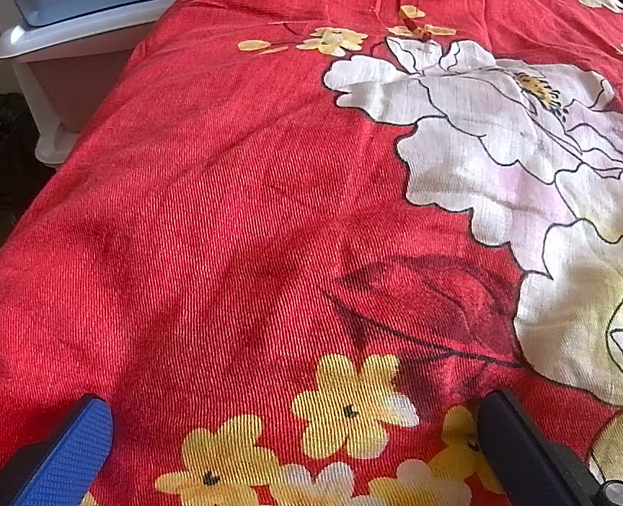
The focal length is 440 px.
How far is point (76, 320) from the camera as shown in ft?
0.29

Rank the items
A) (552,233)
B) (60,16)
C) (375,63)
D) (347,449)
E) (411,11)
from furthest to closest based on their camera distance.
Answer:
(60,16) → (411,11) → (375,63) → (552,233) → (347,449)

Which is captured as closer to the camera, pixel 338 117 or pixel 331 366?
pixel 331 366

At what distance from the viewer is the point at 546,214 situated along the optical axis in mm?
111

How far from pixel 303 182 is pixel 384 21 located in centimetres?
13.3

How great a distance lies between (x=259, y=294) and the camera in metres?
0.10

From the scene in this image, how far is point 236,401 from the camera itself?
8.5cm

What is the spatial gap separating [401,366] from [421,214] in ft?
0.12

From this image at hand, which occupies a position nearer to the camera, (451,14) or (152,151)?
(152,151)

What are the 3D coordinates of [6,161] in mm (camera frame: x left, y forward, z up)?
(440, 526, 142)

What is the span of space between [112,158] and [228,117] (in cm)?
3.5

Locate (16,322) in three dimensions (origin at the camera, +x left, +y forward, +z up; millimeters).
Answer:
(67, 84, -15)

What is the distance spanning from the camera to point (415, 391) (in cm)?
8.9

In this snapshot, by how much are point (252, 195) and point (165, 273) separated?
0.03 metres

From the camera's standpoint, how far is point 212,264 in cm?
9.8

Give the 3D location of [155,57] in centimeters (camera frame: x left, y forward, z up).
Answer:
(6.4, 16.6, 8.4)

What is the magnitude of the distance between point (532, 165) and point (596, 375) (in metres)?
0.06

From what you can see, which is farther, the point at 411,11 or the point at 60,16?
the point at 60,16

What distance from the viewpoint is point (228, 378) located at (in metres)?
0.09

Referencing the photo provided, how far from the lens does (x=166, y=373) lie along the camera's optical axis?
0.09m

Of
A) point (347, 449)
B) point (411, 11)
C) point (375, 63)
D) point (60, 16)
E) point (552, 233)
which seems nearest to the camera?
point (347, 449)

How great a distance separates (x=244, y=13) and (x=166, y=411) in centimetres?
17.7

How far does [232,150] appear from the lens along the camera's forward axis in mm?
115
